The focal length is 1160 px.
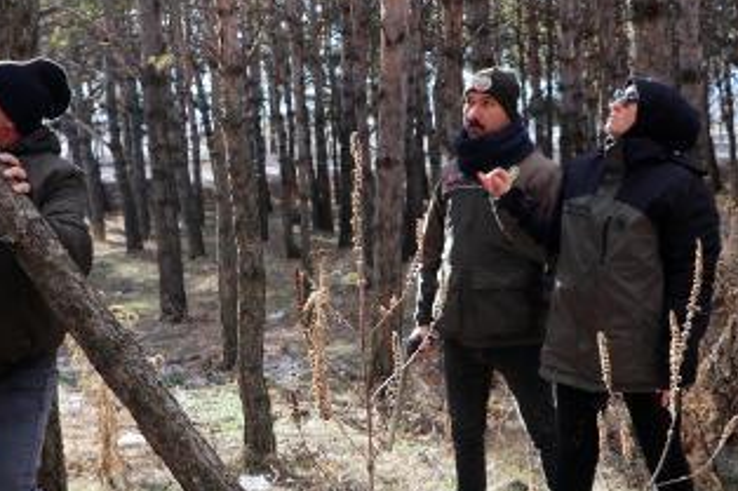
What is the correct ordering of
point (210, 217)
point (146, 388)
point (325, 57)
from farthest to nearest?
point (210, 217)
point (325, 57)
point (146, 388)

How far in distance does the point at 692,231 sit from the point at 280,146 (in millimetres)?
18072

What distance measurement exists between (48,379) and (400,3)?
16.9ft

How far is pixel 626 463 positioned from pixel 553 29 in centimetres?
2139

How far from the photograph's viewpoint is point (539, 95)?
26094 millimetres

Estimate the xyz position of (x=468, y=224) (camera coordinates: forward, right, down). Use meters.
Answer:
(4.44, 0.38, -0.08)

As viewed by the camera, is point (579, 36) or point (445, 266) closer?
point (445, 266)

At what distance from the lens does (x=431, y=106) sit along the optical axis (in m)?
27.4

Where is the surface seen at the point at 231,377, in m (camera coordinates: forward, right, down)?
(11.36, -1.36, 1.31)

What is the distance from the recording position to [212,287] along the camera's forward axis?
63.1ft

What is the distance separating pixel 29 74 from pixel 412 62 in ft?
48.6

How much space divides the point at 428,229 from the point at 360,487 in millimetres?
1992

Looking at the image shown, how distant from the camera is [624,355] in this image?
3.76 metres

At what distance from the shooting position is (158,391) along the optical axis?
2.70 metres

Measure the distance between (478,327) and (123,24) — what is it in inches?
624

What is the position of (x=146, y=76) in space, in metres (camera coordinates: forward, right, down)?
(15.78, -3.03, -2.30)

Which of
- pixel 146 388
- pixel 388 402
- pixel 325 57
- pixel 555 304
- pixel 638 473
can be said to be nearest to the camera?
pixel 146 388

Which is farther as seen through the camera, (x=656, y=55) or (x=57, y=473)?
(x=656, y=55)

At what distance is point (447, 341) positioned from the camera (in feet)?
14.7

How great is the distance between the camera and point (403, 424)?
731 cm

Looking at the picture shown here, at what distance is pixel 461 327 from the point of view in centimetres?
436

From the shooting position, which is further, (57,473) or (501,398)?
(501,398)

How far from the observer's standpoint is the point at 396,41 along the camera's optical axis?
322 inches
